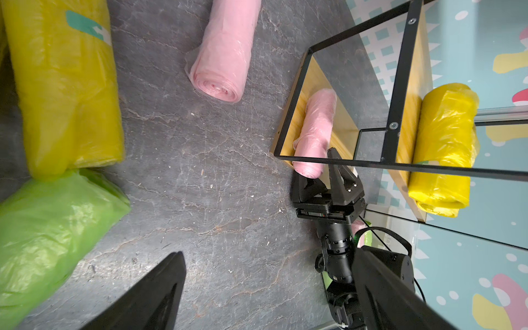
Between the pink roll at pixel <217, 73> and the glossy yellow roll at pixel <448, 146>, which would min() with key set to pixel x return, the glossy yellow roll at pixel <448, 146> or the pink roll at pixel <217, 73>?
the pink roll
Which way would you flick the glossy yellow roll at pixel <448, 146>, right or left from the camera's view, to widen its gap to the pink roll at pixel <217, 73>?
right
